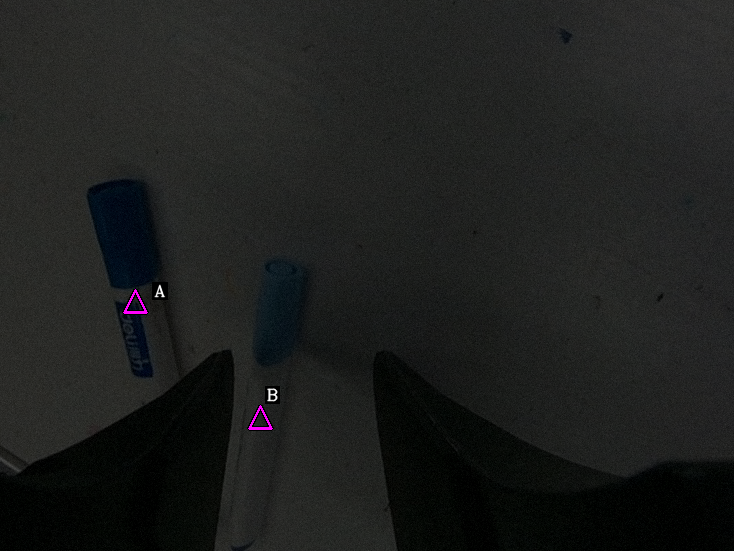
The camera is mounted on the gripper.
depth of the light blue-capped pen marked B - 0.177 metres
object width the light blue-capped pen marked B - 0.012 metres
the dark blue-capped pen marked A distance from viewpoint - 0.165 metres
